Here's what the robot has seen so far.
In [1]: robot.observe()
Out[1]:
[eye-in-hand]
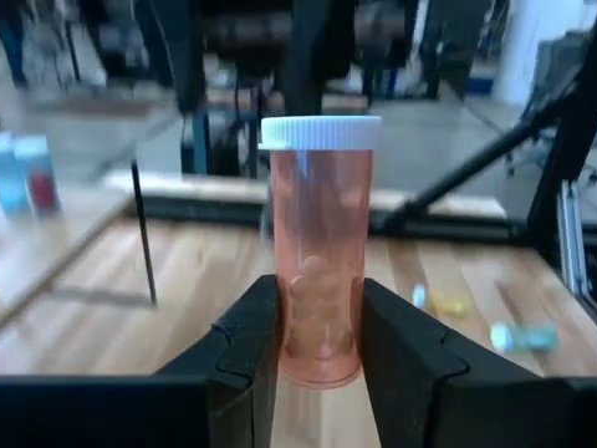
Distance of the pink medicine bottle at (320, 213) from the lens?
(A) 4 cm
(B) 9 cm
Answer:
(B) 9 cm
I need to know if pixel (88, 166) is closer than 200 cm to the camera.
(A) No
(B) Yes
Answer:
(A) No
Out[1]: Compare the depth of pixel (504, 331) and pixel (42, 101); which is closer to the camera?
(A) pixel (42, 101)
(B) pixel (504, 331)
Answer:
(B) pixel (504, 331)
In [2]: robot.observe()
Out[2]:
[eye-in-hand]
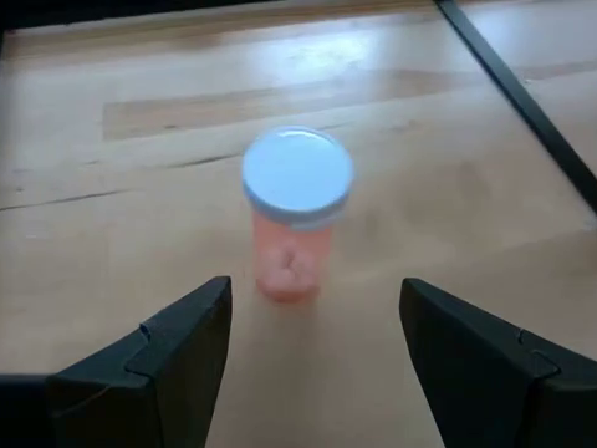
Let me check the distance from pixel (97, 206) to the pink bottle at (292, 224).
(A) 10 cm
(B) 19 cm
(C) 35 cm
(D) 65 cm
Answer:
(A) 10 cm
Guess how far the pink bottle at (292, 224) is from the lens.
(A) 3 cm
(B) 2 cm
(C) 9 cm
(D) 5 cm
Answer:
(C) 9 cm
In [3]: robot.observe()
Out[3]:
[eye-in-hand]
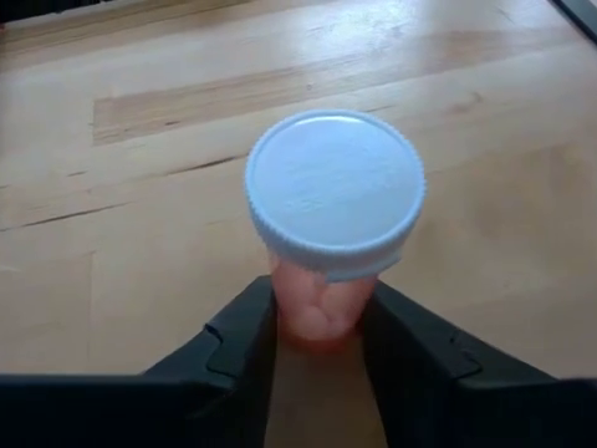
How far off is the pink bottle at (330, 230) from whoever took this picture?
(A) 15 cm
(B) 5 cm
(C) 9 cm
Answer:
(B) 5 cm
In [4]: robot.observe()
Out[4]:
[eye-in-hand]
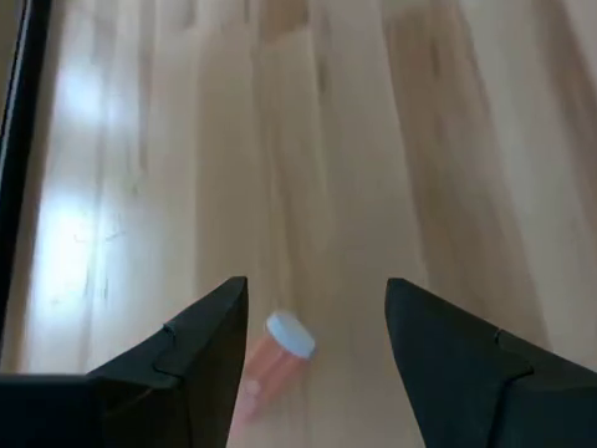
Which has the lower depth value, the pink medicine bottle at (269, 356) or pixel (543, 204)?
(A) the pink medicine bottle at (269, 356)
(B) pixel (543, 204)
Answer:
(B) pixel (543, 204)
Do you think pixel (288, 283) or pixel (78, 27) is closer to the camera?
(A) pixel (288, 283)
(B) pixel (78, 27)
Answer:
(A) pixel (288, 283)
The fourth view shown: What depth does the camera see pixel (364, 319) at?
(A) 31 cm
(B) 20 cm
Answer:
(B) 20 cm
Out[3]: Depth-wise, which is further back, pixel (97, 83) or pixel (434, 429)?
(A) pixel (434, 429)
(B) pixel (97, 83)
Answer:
(B) pixel (97, 83)
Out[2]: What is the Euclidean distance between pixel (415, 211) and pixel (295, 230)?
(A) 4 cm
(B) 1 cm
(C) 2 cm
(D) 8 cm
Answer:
(D) 8 cm
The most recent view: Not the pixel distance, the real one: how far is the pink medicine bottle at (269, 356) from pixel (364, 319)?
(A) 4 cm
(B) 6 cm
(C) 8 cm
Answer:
(B) 6 cm
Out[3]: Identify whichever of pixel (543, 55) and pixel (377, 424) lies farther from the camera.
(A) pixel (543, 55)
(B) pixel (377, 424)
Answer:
(A) pixel (543, 55)
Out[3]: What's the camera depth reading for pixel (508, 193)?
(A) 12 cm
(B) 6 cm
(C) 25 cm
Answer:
(A) 12 cm
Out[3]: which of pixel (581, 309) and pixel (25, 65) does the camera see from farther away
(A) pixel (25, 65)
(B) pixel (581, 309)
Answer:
(A) pixel (25, 65)
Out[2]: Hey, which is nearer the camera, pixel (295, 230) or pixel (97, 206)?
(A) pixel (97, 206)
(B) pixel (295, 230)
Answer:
(B) pixel (295, 230)
